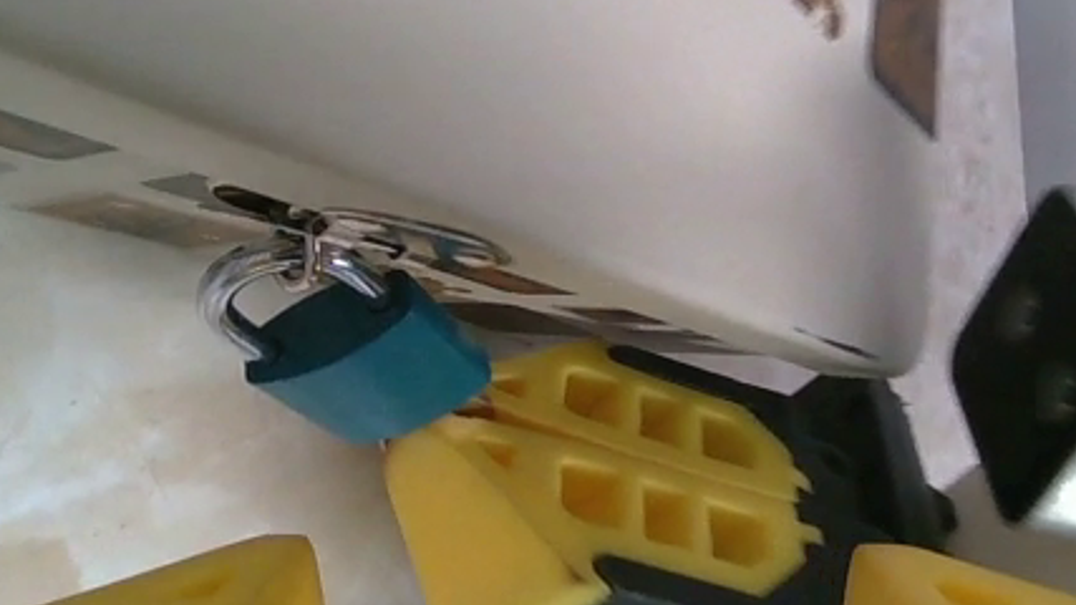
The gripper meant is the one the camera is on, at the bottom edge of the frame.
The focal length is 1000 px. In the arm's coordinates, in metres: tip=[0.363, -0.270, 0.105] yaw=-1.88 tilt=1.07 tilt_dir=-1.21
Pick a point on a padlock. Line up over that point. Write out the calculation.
Padlock: pixel (366, 359)
Where the gripper would land: (93, 503)
Error right in the picture ≈ 0.008 m
Error up in the picture ≈ 0.022 m
Picture right, in the arm's axes = (cos(yaw), sin(yaw)) = (cos(-1.88), sin(-1.88)) = (-0.304, -0.953)
Picture up, in the arm's axes = (-sin(yaw), cos(yaw)) = (0.953, -0.304)
Move = error right × picture right + error up × picture up = 0.008 × (-0.304, -0.953) + 0.022 × (0.953, -0.304) = (0.019, -0.014) m
Target = tip + move = (0.363, -0.270) + (0.019, -0.014) = (0.382, -0.284) m
Length of the move = √(0.019² + (-0.014)²) = 0.024 m
Lined up before moving (within 0.02 m)? 0.024 ≥ 0.02, so no
